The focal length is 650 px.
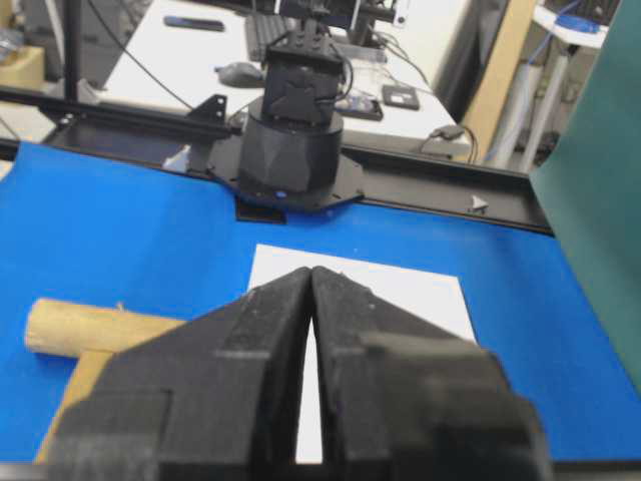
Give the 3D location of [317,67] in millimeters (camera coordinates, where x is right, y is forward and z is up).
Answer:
(2, 665, 186)

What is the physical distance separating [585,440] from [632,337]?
14.1cm

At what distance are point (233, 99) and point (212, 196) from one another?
389 millimetres

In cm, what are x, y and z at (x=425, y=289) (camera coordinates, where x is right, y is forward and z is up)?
(11.0, 65.6, -3.9)

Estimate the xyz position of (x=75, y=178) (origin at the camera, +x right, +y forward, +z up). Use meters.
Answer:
(-0.272, 0.737, 0.081)

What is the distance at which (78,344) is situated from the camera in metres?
0.485

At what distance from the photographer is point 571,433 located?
514 millimetres

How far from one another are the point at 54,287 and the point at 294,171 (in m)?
0.291

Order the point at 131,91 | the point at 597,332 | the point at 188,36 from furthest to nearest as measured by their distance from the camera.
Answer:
the point at 188,36, the point at 131,91, the point at 597,332

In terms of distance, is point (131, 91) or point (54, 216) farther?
point (131, 91)

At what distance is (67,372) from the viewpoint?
0.485 meters

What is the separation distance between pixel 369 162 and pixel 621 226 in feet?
1.187

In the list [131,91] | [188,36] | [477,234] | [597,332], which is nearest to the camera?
[597,332]

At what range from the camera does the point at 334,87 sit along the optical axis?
0.678 metres

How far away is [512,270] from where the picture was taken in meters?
0.718

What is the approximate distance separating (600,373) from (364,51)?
106.6cm

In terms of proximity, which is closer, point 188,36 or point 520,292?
point 520,292

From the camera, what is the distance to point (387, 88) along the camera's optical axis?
1.356 metres

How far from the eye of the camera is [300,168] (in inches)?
28.91

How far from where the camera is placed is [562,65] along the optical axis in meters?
1.621

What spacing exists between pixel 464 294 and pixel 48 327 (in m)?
0.393

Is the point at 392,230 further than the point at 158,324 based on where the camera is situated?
Yes

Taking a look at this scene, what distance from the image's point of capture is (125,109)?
90.1cm
